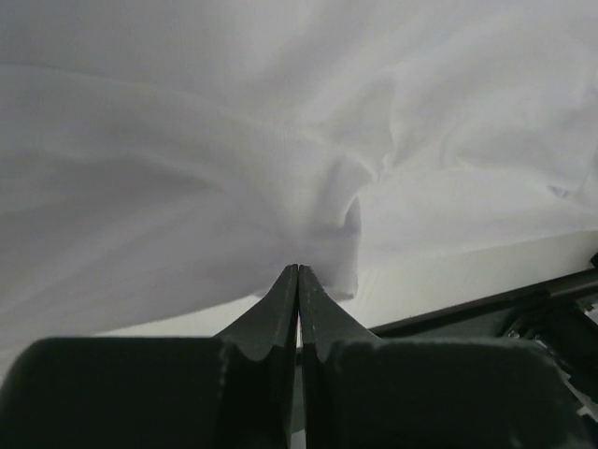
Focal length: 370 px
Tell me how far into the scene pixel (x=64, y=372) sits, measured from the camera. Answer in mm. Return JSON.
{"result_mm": 31}
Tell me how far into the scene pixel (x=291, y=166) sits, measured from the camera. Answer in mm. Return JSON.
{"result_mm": 160}
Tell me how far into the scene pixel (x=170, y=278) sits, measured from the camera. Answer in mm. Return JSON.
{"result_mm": 177}
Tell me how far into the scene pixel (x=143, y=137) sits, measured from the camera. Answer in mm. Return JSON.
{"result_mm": 128}
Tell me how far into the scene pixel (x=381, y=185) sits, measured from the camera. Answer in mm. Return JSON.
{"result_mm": 191}
